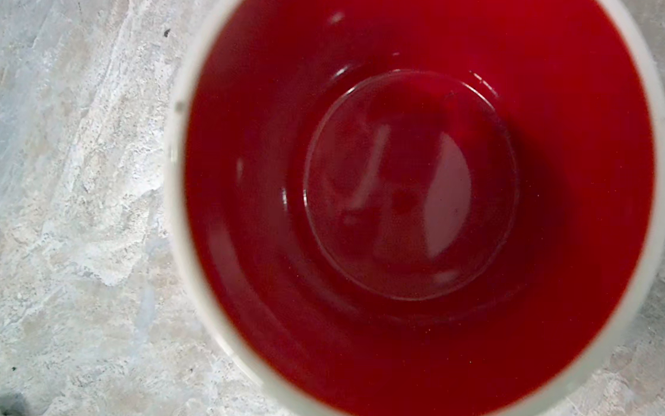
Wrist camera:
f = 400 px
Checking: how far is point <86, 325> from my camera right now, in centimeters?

Estimated at 25.3 centimeters.

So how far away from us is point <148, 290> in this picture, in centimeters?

The depth is 24.0 centimeters.

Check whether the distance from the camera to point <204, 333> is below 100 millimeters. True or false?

False.

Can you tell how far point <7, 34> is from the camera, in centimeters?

32.4 centimeters or so.

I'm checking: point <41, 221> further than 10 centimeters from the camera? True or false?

True.

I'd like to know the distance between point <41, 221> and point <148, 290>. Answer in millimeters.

I'd say 89 millimeters.

